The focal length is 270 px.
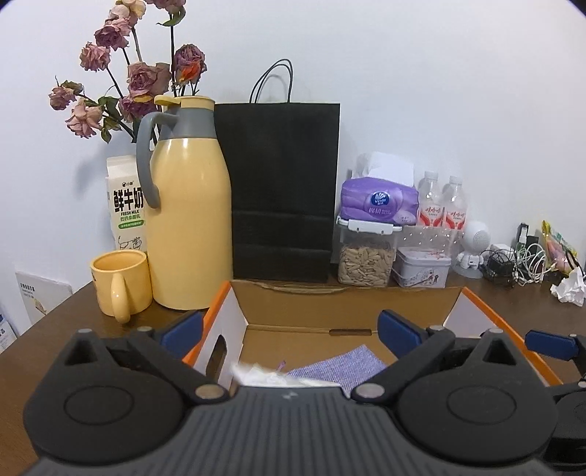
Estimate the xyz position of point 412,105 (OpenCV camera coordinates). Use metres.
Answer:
(0.272, -0.314, 0.514)

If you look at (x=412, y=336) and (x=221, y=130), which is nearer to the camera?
(x=412, y=336)

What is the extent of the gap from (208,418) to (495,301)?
582mm

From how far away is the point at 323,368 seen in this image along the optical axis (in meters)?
0.28

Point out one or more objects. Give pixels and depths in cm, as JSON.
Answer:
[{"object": "black paper bag", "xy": [282, 190], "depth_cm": 48.0}, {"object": "yellow thermos", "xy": [186, 219], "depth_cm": 35.2}, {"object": "purple cloth", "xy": [344, 366], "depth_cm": 28.3}, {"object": "crumpled white bag", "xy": [271, 375], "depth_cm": 25.8}, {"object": "open cardboard box", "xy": [344, 304], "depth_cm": 34.4}]

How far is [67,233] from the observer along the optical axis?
2.118 ft

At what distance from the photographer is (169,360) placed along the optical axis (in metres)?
0.07

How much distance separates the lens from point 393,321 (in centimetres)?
12.1

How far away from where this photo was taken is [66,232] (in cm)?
64.4

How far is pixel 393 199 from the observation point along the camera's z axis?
0.43 metres

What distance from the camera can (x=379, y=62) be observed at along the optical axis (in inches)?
19.23

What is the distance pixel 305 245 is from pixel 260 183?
0.14 m

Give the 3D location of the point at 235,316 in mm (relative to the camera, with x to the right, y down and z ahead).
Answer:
(-68, 87, 321)

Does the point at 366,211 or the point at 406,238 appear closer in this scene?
the point at 366,211

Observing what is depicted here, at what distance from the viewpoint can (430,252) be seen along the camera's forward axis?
20.28 inches

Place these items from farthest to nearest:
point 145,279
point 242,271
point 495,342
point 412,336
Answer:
1. point 242,271
2. point 145,279
3. point 412,336
4. point 495,342

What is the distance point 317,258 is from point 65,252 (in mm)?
795

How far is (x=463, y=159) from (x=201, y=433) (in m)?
0.70
